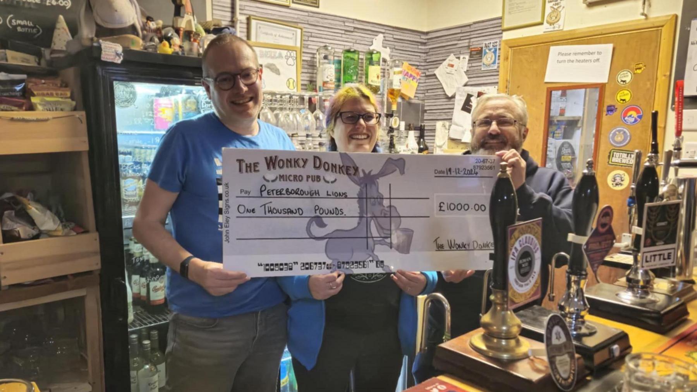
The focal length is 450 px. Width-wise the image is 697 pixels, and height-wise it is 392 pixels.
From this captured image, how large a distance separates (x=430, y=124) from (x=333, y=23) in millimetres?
1265

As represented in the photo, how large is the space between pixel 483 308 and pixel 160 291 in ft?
6.24

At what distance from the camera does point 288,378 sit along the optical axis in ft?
9.09

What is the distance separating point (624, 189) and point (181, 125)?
2.81 m

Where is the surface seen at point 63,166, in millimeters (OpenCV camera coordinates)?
(-1435, -149, 2281)

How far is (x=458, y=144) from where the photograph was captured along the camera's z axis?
392 cm

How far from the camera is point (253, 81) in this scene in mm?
1642

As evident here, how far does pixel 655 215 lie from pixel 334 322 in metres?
1.03

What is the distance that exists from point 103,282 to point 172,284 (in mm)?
734

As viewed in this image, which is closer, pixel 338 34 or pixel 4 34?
pixel 4 34

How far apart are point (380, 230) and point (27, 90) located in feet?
5.86

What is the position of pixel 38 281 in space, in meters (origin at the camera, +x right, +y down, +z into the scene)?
(-1.39, 0.38, 2.03)

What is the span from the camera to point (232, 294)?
1.59 metres

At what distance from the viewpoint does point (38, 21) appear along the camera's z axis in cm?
221

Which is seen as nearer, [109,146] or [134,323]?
[109,146]

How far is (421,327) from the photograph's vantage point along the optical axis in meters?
2.58

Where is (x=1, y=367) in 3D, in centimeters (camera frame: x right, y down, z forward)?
(-164, 81, 214)

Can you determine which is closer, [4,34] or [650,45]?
[4,34]

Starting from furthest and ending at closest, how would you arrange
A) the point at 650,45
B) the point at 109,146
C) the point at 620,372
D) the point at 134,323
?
the point at 650,45 > the point at 134,323 > the point at 109,146 > the point at 620,372

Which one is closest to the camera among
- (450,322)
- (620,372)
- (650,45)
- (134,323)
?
(620,372)

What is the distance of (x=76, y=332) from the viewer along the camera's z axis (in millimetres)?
2365

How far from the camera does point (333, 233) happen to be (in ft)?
4.15

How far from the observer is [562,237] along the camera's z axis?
5.42ft
